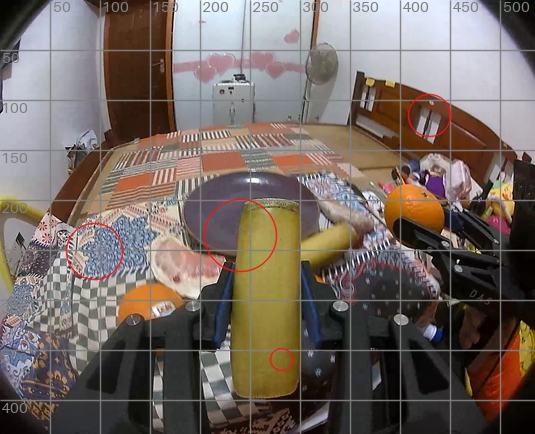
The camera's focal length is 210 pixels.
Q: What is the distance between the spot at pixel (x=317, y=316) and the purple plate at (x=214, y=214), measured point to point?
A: 240 mm.
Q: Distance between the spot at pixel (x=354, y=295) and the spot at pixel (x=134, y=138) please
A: 2937 mm.
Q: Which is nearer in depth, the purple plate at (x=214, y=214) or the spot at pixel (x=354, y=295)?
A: The spot at pixel (x=354, y=295).
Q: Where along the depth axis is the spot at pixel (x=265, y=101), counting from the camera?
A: 1987 mm.
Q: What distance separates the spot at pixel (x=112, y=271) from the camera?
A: 206 mm.
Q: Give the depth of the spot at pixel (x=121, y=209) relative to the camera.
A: 306 mm.
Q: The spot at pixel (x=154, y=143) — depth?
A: 1014 mm.
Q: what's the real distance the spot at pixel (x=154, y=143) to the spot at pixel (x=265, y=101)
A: 1417 mm.
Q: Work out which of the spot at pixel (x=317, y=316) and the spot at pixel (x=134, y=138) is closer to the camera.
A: The spot at pixel (x=317, y=316).
